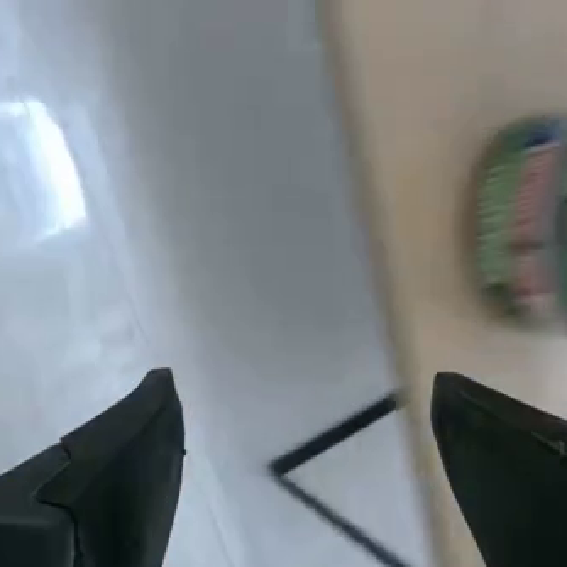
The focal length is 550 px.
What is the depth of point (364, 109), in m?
0.172
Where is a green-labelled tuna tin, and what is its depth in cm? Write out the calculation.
Location: (515, 181)
Edge pixels: (475, 214), (551, 220)
Size in pixels = √((551 − 475)² + (220 − 214)²) = 76 px
True size ≈ 2.6 cm
Distance from the camera = focal length × true size ÷ size in pixels = 550 × 2.6 ÷ 76 = 18.8 cm
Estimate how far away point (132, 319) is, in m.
0.291
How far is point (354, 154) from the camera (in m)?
0.177
